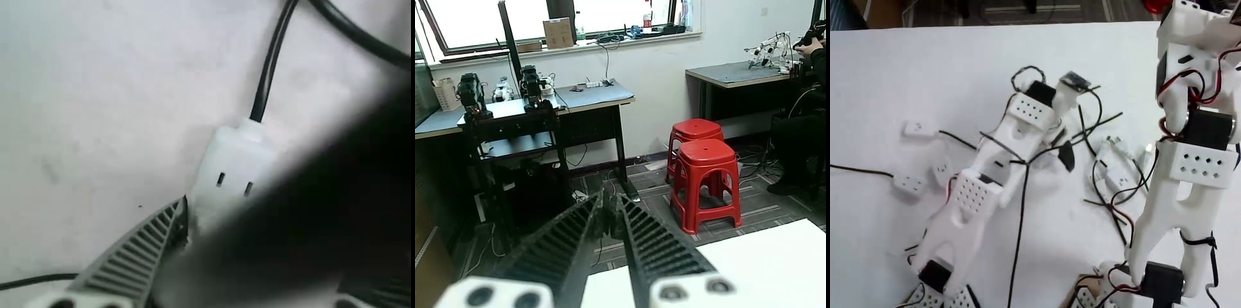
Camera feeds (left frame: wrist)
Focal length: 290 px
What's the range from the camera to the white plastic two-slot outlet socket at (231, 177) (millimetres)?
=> 130 mm
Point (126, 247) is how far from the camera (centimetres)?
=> 9.2 cm
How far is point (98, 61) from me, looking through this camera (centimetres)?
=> 13.9 cm
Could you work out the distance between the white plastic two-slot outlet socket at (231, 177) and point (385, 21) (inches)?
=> 3.8 in
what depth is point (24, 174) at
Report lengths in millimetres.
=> 159 mm
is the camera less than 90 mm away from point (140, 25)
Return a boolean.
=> false
